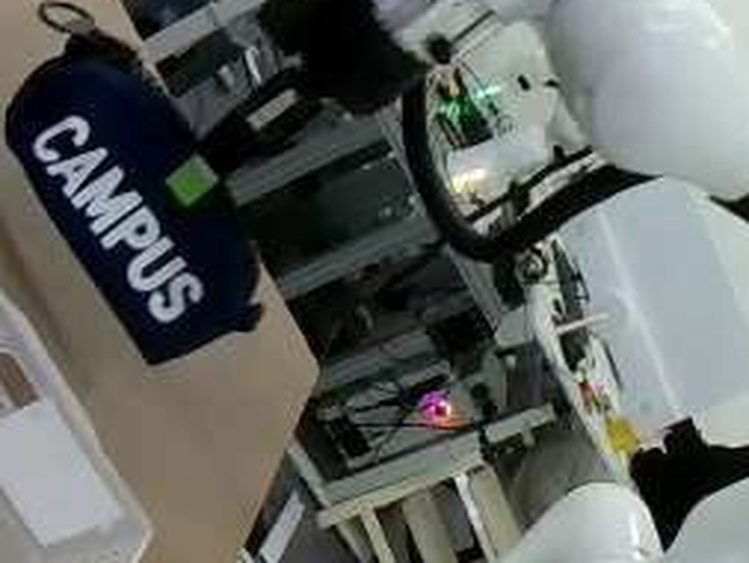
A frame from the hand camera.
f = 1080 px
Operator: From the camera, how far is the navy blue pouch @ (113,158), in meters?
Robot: 0.630 m.
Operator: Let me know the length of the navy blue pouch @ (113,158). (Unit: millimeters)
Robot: 205 mm.
